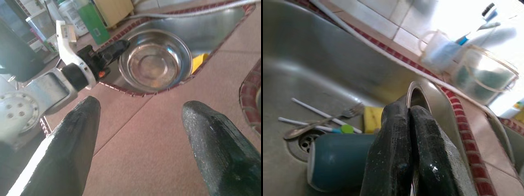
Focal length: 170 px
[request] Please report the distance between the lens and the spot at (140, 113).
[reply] 9 inches
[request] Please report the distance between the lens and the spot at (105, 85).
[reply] 14 inches
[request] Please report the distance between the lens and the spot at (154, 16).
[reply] 22 inches
